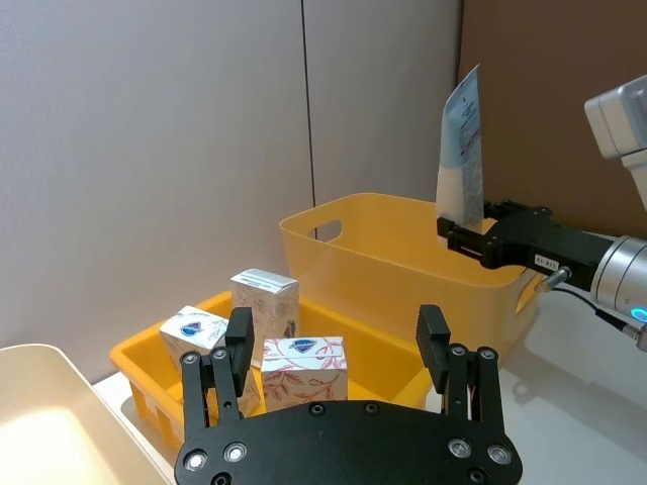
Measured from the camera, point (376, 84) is 0.66 m away.
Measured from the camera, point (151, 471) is 0.24 m away.
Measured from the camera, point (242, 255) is 0.54 m away.
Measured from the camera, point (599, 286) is 0.29 m away.
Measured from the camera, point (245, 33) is 0.46 m away.
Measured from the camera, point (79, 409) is 0.35 m away.
